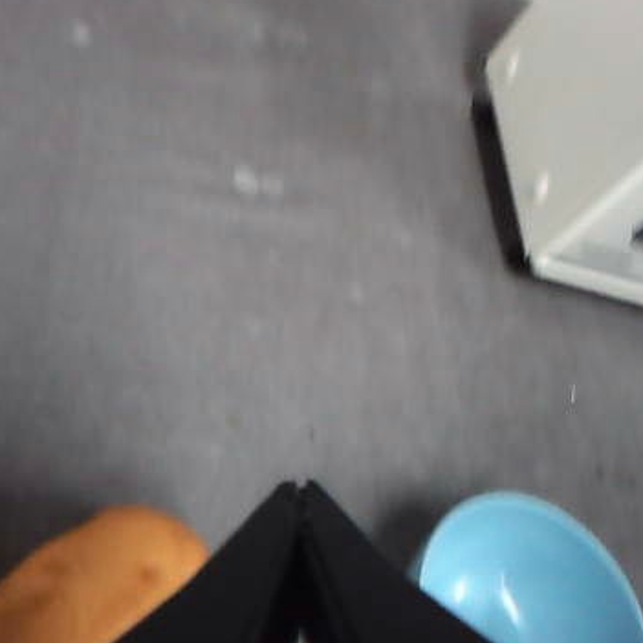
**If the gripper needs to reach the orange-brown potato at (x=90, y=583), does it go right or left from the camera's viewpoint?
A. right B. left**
B

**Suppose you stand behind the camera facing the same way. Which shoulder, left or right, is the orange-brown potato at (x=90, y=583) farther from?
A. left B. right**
B

